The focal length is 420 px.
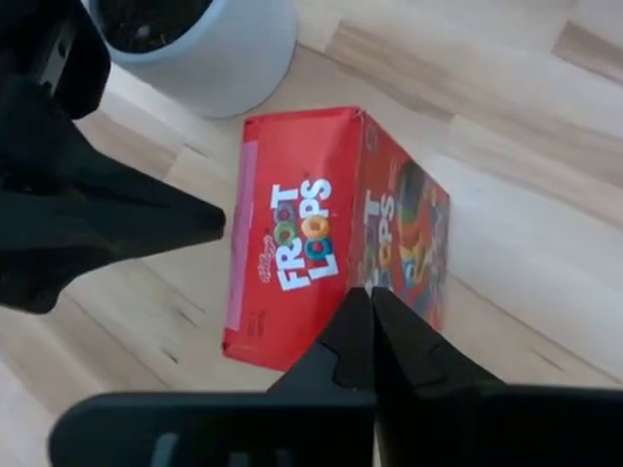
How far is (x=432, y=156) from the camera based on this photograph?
22.7cm

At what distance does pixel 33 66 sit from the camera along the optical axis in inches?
6.75

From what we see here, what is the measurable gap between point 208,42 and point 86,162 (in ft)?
0.37

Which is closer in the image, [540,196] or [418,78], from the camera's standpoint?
[540,196]

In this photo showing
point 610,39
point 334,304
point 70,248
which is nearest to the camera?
point 334,304

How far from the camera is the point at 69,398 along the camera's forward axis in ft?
0.97

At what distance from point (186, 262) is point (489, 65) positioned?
0.702 ft

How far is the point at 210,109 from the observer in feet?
0.87

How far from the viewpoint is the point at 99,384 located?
288 millimetres

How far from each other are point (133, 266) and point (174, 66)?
139mm

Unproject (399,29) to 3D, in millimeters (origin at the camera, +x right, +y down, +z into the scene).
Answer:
(51, -119, 242)

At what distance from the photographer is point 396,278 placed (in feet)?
0.46

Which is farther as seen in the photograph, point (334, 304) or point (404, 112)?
point (404, 112)

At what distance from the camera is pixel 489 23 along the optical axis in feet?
0.73

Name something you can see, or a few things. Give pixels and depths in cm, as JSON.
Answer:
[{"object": "box", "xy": [318, 247], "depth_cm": 11.0}, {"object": "white pot", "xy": [195, 52], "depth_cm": 21.5}]

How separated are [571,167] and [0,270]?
242mm

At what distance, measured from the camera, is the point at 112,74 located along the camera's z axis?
12.52 inches

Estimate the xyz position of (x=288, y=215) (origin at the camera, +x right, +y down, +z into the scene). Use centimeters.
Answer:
(-0.6, -0.5, 11.4)
